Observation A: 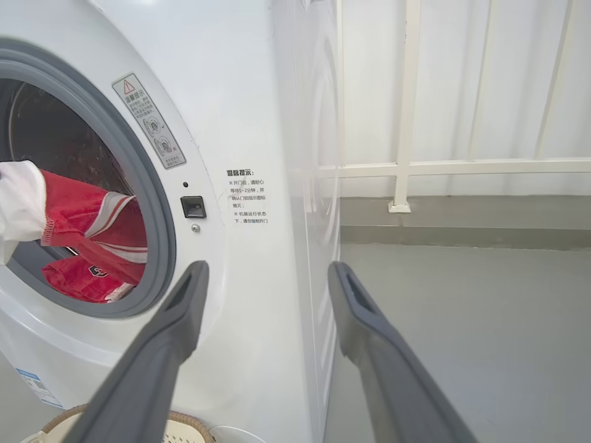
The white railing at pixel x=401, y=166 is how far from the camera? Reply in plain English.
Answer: The camera is 100 centimeters from the white railing at pixel x=401, y=166.
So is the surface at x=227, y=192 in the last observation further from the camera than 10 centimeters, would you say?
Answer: yes
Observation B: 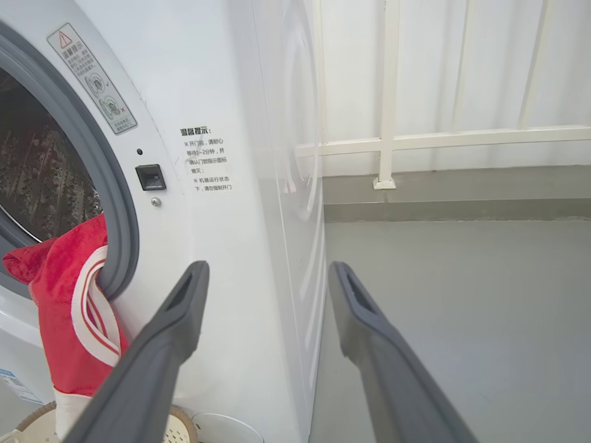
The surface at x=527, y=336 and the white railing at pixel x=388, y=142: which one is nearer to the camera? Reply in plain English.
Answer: Going with the surface at x=527, y=336.
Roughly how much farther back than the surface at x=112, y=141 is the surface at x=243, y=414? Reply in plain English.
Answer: By about 14 centimeters.
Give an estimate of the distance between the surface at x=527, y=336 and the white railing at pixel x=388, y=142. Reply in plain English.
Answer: Around 61 centimeters, point to point.
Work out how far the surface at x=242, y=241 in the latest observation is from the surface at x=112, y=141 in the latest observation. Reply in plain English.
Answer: approx 14 centimeters
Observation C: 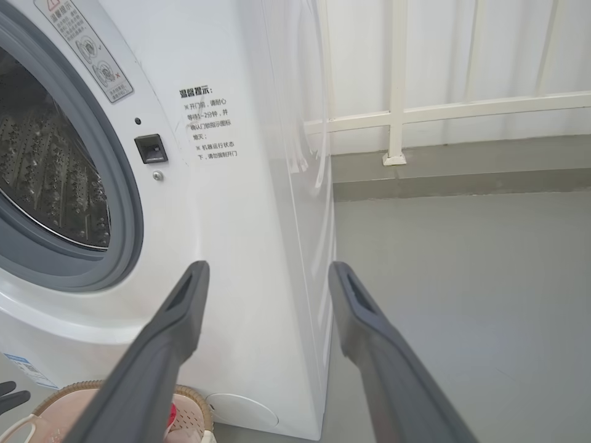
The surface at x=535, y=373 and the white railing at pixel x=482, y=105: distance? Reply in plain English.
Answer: Looks like 72 centimeters.
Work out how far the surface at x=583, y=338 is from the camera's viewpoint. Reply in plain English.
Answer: About 54 centimeters from the camera.
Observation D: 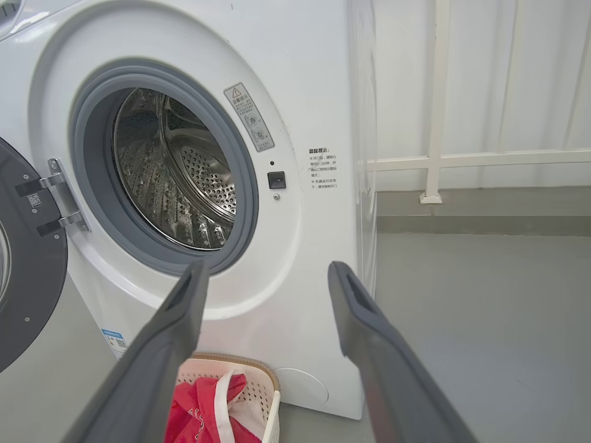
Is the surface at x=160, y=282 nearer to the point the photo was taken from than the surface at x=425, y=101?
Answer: yes
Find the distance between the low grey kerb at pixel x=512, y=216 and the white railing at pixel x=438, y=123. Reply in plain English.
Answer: Just about 38 centimeters.
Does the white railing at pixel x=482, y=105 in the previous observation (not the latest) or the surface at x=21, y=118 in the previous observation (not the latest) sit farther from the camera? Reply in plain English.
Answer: It would be the white railing at pixel x=482, y=105 in the previous observation (not the latest).
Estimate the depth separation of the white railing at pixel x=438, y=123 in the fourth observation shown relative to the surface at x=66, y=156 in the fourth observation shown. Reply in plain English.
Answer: I'd say 54 centimeters.
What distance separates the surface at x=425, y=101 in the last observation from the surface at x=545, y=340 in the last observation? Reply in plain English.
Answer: Around 73 centimeters, point to point.
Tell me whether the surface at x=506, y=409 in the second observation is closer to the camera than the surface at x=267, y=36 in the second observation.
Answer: no
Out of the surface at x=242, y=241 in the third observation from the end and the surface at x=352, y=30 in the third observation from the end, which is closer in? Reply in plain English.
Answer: That's the surface at x=242, y=241 in the third observation from the end.
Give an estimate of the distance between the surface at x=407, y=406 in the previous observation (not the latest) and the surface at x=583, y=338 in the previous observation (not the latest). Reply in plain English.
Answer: Somewhere around 69 centimeters.
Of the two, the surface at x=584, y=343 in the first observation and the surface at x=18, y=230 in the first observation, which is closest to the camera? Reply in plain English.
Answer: Closer: the surface at x=18, y=230 in the first observation
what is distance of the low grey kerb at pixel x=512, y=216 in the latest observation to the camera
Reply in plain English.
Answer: That's 102 centimeters.
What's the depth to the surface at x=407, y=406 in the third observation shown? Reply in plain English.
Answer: That's 6 centimeters.
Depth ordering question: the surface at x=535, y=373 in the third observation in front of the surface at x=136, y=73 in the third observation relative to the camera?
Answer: no
